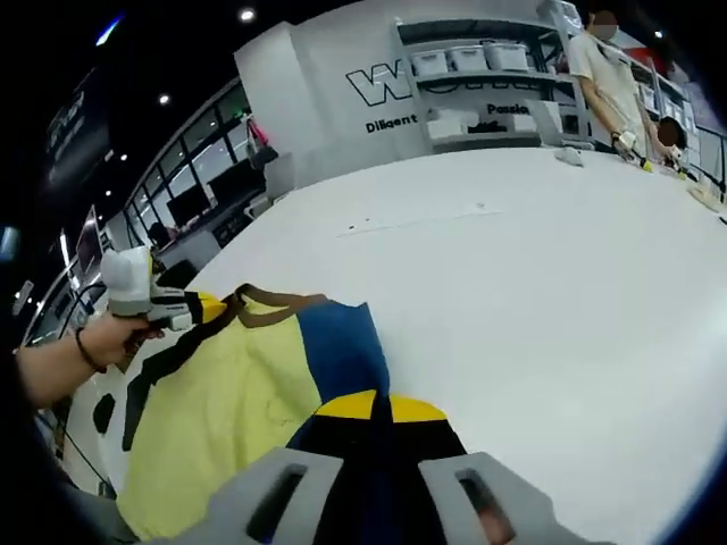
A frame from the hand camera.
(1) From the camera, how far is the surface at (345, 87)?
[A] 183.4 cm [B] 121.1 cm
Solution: A
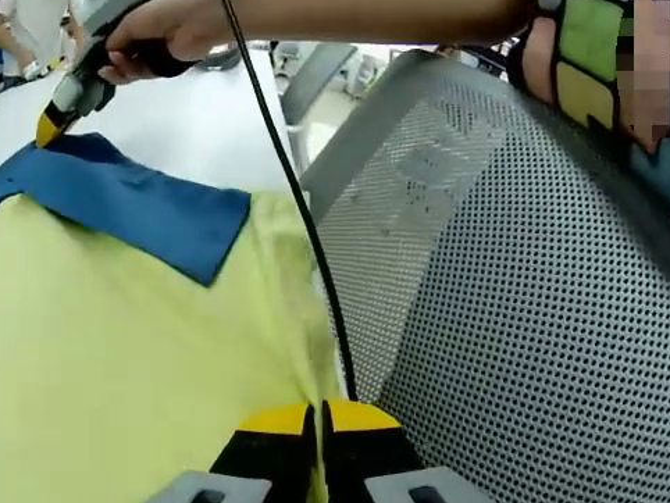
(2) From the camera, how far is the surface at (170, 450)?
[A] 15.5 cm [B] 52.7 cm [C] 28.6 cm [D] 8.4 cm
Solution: D
